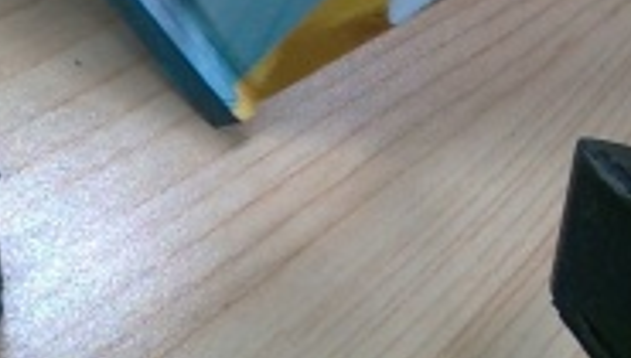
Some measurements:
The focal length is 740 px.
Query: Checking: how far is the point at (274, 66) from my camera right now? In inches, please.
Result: 5.1 in from the camera.
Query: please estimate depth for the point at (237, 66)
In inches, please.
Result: 5.1 in or so.
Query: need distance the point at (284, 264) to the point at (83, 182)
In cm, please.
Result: Estimated: 3.5 cm.
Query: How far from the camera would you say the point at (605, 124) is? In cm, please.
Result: Roughly 16.2 cm.
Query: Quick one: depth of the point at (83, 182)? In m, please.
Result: It's about 0.115 m away.
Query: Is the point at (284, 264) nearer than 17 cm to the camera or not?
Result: yes
